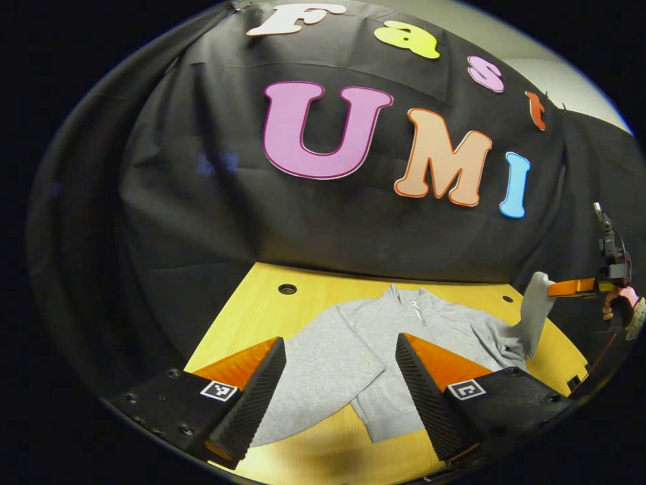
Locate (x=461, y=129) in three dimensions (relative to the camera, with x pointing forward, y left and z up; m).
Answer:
(0.455, -0.398, 0.385)

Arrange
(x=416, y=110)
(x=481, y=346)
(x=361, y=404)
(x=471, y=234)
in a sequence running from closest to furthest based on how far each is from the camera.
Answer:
(x=361, y=404)
(x=481, y=346)
(x=416, y=110)
(x=471, y=234)

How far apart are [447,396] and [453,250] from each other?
65.7cm

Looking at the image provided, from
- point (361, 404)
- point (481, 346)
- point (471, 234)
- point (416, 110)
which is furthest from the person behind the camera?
point (471, 234)

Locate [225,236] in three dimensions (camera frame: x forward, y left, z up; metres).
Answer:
(0.579, 0.282, 0.022)

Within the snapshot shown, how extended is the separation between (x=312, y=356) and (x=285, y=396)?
0.355 ft

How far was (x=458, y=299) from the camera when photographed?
1.826ft

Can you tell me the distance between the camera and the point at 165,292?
0.532m

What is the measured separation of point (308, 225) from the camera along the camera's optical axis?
0.587m

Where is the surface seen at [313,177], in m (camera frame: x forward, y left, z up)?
(0.528, 0.027, 0.188)

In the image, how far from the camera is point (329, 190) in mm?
544

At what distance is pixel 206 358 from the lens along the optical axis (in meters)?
0.296

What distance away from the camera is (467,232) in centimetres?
57.7

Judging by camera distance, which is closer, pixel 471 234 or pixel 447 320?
pixel 447 320

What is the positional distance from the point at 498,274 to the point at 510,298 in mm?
123

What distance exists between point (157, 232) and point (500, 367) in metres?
0.938

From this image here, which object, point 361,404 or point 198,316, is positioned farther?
point 198,316

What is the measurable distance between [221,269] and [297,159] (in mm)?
421

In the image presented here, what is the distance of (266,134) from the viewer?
1.575ft

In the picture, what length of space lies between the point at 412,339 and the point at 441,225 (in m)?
0.556

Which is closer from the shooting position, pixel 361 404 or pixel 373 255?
pixel 361 404

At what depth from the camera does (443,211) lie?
559 mm

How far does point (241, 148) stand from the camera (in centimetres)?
49.0
